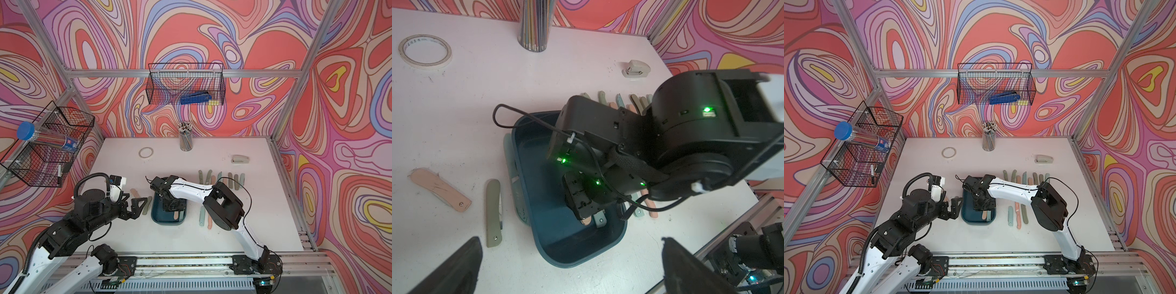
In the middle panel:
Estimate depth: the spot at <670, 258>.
9.0 cm.

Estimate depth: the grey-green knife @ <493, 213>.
28.2 cm.

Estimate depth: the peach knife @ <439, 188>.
26.2 cm.

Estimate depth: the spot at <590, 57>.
58.3 cm.

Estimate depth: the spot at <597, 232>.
33.2 cm.

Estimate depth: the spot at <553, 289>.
27.7 cm.

